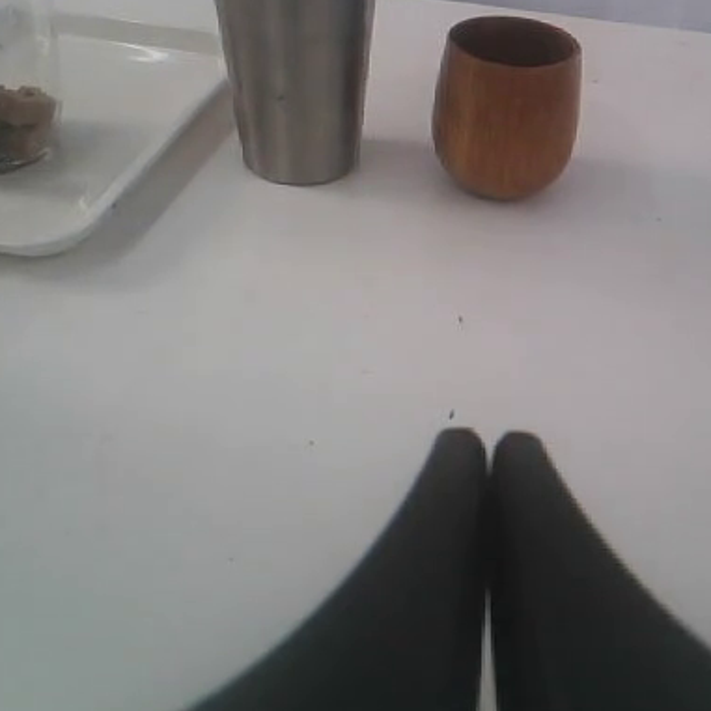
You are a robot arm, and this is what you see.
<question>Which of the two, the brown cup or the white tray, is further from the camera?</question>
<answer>The white tray sits farther back.</answer>
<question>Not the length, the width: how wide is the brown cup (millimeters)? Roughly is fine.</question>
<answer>Roughly 73 mm.</answer>
